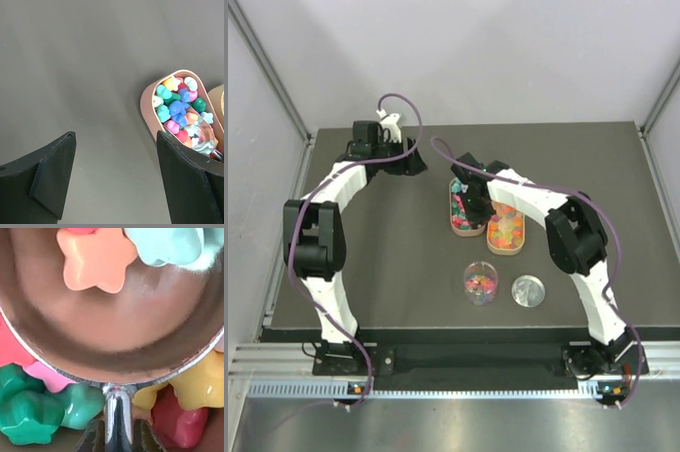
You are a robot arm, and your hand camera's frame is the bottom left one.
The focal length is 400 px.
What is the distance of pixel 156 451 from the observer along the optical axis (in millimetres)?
110

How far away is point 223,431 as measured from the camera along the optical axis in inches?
4.99

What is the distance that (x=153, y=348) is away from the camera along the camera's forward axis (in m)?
0.109

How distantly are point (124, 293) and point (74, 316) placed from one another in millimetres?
15

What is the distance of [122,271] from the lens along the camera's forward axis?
0.107 meters

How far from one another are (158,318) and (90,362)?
2.2 cm

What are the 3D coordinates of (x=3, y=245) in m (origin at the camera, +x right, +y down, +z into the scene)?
(-0.026, -0.023, 0.101)

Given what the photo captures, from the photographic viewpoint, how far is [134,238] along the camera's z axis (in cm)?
10.4

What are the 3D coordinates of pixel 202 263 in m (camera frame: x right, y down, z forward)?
(0.023, -0.019, 0.103)

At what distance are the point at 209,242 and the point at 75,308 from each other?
0.038 metres

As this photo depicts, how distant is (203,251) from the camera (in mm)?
102

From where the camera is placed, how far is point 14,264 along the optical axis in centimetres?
10.3

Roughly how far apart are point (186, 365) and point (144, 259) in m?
0.030

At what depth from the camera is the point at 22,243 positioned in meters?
0.103

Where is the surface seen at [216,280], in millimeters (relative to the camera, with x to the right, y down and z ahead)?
(26, -15, 101)

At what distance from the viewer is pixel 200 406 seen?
12.6 cm
